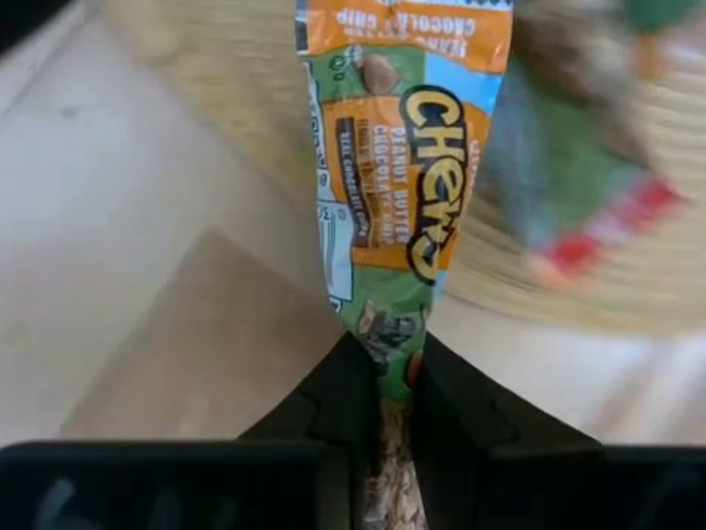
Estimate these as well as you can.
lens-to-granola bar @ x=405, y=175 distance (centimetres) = 7.3
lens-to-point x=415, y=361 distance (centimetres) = 8.5
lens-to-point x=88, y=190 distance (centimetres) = 9.9
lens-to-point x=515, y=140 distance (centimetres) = 10.5
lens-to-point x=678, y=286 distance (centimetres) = 14.4
